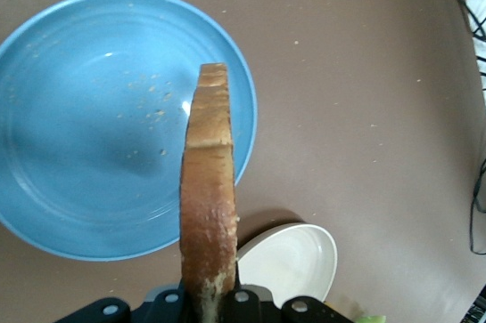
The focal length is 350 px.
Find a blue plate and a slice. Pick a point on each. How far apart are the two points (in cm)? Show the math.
Blue plate: at (78, 115), depth ≈ 23.6 cm
Slice: at (209, 219), depth ≈ 11.1 cm
Gap in the image plane ≈ 10.8 cm
Depth gap = 23.6 − 11.1 = 12.5 cm
Total distance = √(gap in the image plane² + depth gap²) = √(10.8² + 12.5²) = 16.5 cm
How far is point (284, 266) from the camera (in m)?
0.433
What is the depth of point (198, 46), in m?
0.260
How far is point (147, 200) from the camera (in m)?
0.286
